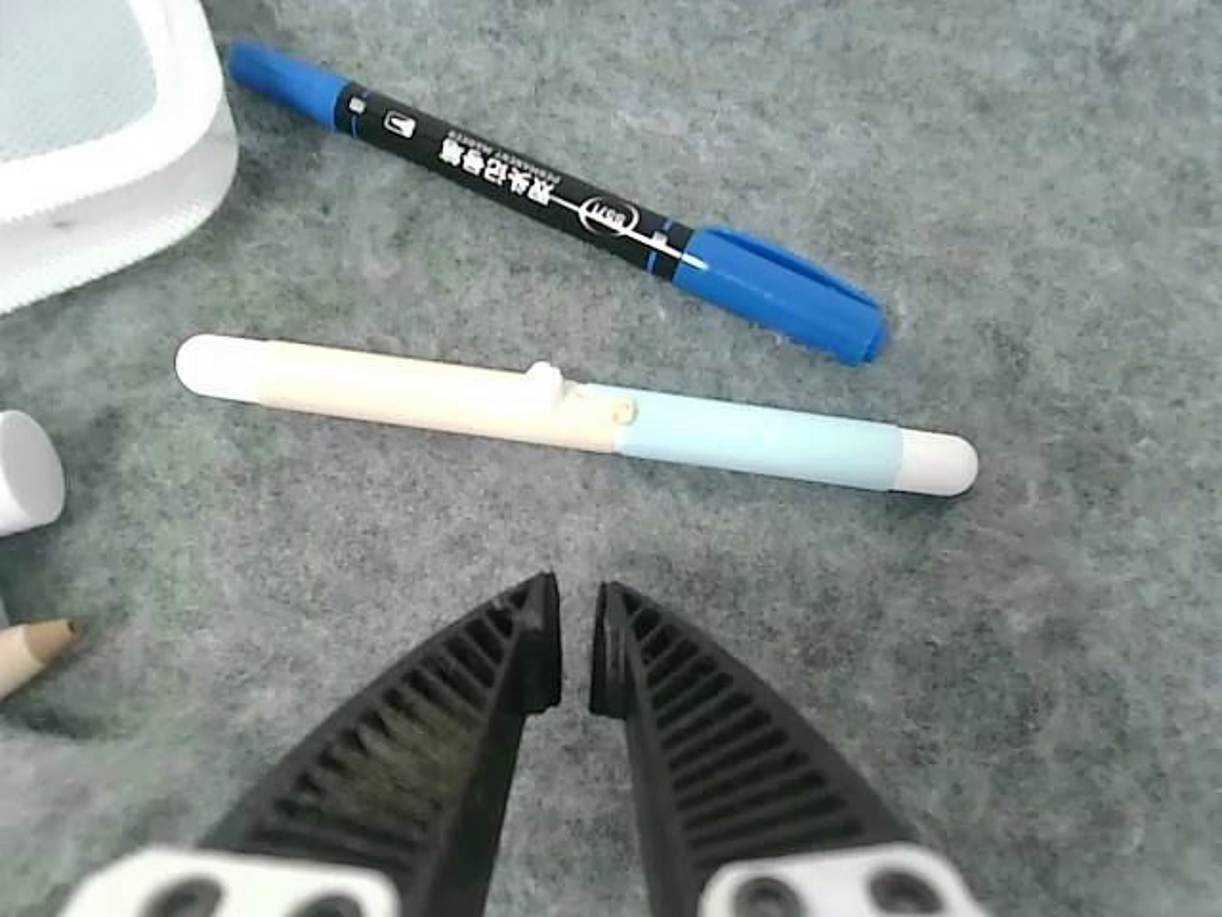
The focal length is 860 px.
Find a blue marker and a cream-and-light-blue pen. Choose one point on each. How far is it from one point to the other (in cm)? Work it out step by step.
Blue marker: at (552, 191), depth ≈ 16.8 cm
Cream-and-light-blue pen: at (571, 409), depth ≈ 15.2 cm
Difference across the image ≈ 4.4 cm
Depth difference = 16.8 - 15.2 = 1.6 cm
Distance = √(difference across the image² + depth difference²) = √(4.4² + 1.6²) = 4.7 cm
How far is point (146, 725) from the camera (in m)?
0.142
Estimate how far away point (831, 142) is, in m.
0.182
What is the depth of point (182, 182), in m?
0.156
